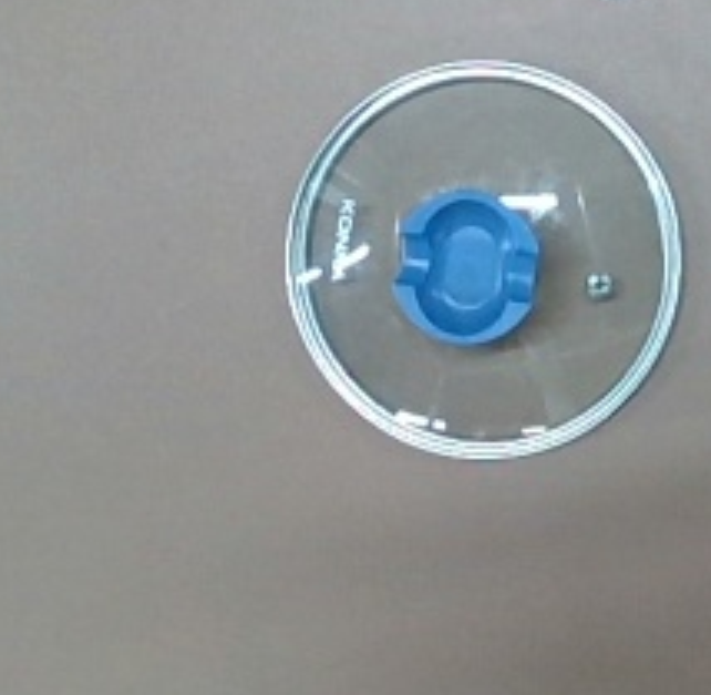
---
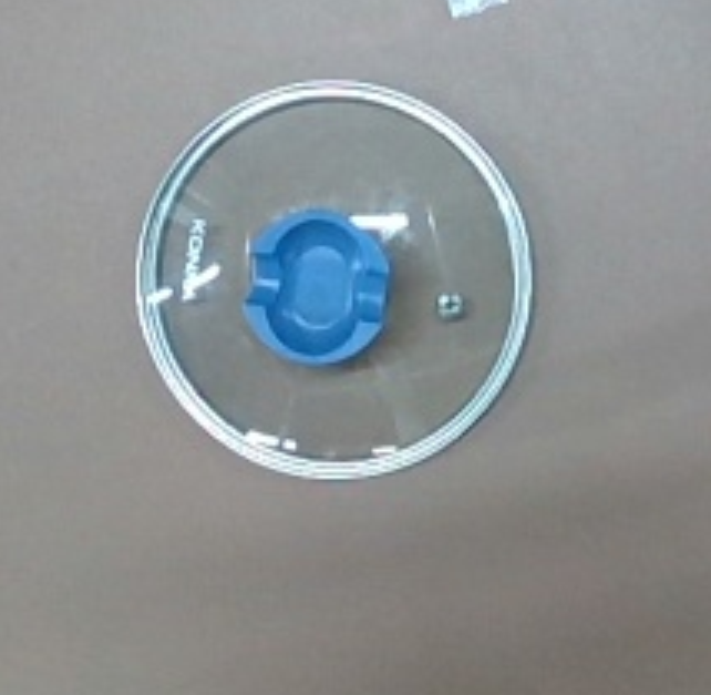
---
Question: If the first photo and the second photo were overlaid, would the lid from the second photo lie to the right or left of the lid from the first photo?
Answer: left

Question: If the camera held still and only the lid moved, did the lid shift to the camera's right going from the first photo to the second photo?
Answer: no

